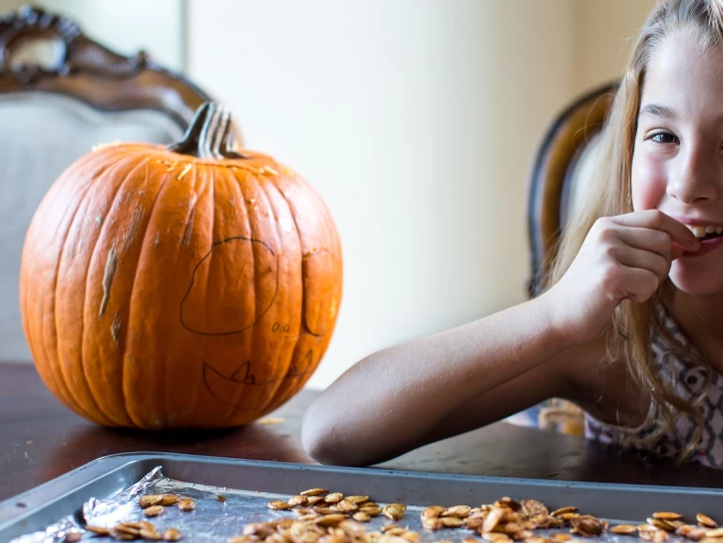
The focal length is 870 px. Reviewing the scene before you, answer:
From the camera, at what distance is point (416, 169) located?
272 cm

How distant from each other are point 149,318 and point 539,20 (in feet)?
8.16

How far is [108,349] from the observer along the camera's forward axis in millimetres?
793

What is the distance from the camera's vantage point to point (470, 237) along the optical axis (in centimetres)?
295

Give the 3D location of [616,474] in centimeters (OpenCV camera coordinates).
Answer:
(21, 17, 70)

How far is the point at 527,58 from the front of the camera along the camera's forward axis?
298 centimetres

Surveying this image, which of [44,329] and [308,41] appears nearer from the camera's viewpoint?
[44,329]

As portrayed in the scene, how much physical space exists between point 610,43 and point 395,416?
244cm

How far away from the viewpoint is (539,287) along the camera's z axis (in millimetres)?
1215

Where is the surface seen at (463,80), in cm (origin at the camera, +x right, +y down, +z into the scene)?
(33, -62, 284)

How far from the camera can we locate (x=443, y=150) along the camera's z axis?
281 centimetres

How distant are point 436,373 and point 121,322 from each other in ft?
0.94

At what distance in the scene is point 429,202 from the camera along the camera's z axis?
278 centimetres

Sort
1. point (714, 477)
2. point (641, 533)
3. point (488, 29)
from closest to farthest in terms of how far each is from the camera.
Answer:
1. point (641, 533)
2. point (714, 477)
3. point (488, 29)

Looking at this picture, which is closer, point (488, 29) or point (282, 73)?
point (282, 73)

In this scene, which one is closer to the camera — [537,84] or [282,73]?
[282,73]

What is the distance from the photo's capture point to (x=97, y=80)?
1.52 m

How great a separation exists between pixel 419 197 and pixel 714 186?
1998 mm

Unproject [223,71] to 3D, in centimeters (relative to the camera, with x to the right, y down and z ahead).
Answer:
(-33, -48, 209)

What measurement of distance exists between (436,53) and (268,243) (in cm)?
205

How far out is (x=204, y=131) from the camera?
0.89 metres

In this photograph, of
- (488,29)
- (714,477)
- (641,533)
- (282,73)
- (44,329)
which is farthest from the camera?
(488,29)

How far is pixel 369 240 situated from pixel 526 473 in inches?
73.4
